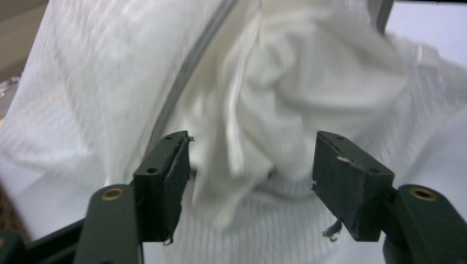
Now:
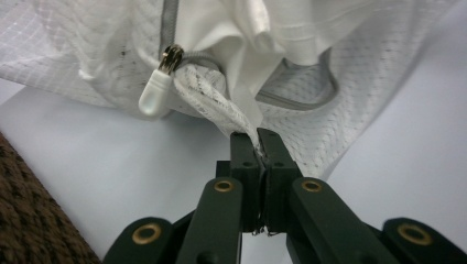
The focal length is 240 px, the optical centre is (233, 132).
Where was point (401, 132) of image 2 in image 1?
hidden
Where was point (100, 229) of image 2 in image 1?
out of view
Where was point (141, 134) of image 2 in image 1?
hidden
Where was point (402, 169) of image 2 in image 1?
out of view
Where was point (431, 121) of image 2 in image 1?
hidden
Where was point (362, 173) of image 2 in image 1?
out of view
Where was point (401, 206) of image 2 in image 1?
out of view
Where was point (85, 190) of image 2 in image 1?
out of view
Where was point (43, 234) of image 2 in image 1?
out of view
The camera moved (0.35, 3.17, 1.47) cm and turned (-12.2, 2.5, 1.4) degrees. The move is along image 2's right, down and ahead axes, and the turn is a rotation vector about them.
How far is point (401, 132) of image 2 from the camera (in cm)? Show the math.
Same point in image 1: hidden, so can't triangulate
Depth ~ 16.5 cm
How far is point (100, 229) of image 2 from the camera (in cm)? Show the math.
Same point in image 1: out of view, so can't triangulate
Depth ~ 16.0 cm
